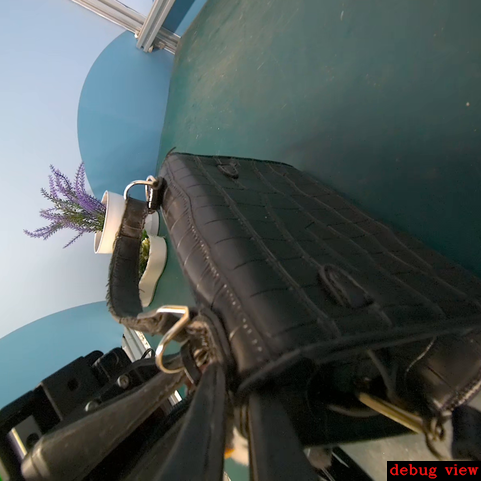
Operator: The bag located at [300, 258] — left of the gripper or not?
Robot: No.
